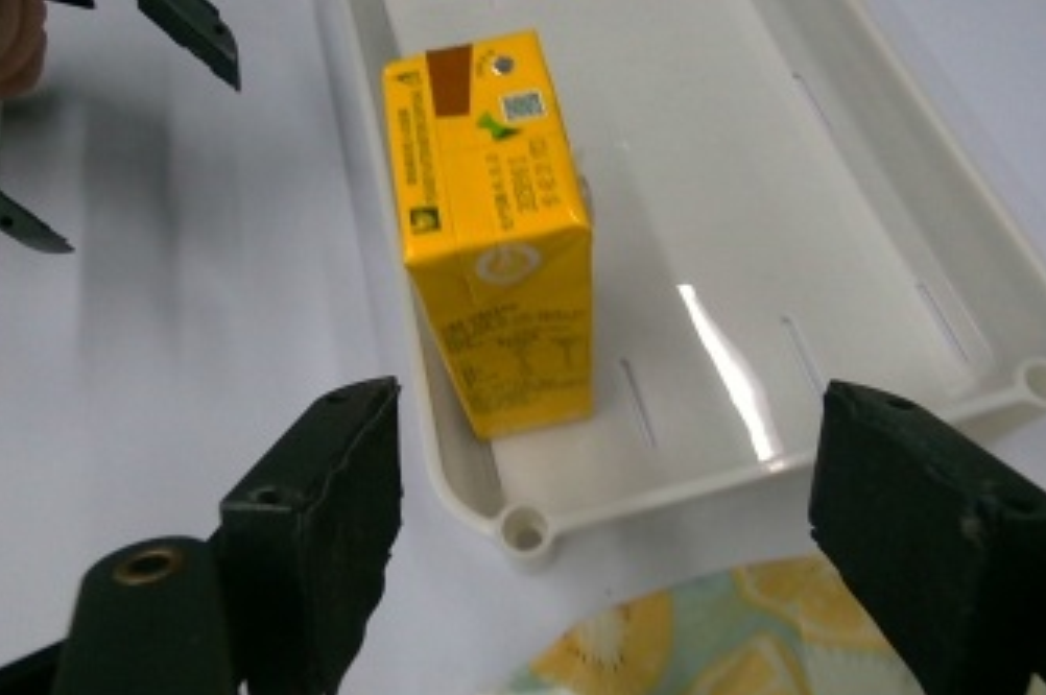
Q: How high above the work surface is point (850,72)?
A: 2.2 cm
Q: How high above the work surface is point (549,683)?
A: 2.3 cm
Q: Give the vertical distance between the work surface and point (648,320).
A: 0.0 cm
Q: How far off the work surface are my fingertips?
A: 12.3 cm
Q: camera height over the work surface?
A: 22.8 cm
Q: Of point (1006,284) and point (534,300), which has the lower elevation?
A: point (1006,284)
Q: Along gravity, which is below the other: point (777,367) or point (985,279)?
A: point (777,367)
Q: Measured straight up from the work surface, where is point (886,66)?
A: 3.9 cm
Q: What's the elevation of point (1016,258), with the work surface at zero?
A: 3.7 cm
